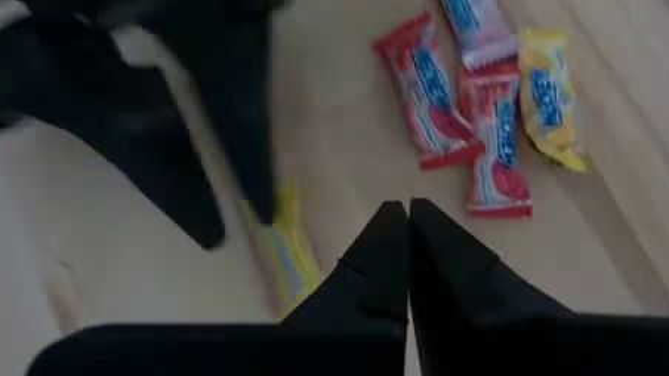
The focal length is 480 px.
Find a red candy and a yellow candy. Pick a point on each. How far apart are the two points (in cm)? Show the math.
Red candy: at (450, 144), depth ~ 19.3 cm
Yellow candy: at (548, 95), depth ~ 18.6 cm
Difference in the image plane ~ 4.1 cm
Depth difference = 19.3 - 18.6 = 0.7 cm
Total distance = sqrt(difference in the image plane**2 + depth difference**2) = sqrt(4.1**2 + 0.7**2) = 4.2 cm
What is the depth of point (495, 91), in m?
0.193
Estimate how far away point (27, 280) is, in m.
0.206
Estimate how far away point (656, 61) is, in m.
0.199
